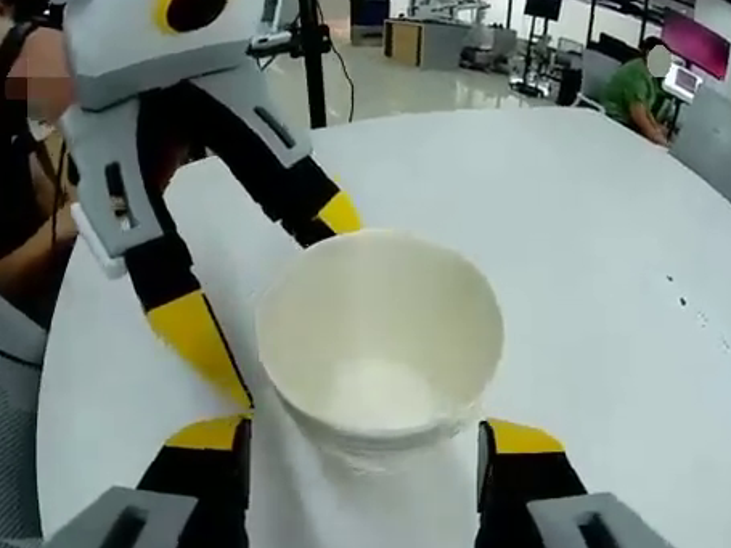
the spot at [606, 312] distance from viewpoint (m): 0.239
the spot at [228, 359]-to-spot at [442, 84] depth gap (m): 3.279
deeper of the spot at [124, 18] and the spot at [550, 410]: spot at [550, 410]
